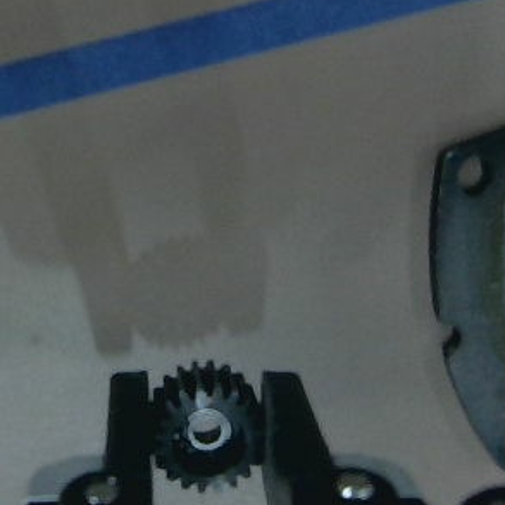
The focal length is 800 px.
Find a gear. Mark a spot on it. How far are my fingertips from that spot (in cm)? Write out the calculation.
Where the fingertips would meet: at (204, 422), depth ≈ 16.0 cm
Gear: at (209, 409), depth ≈ 14.2 cm
Forward = object depth − fingertip depth = 14.2 − 16.0 = -1.8 cm
Right of the fingertips ≈ -0.1 cm
Down from the fingertips ≈ -0.9 cm
Distance = √(forward² + right² + down²) = √((-1.8)² + (-0.1)² + (-0.9)²) = 2.0 cm
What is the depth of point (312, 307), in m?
0.173
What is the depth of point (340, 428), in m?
0.185
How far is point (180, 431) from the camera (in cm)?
13.5
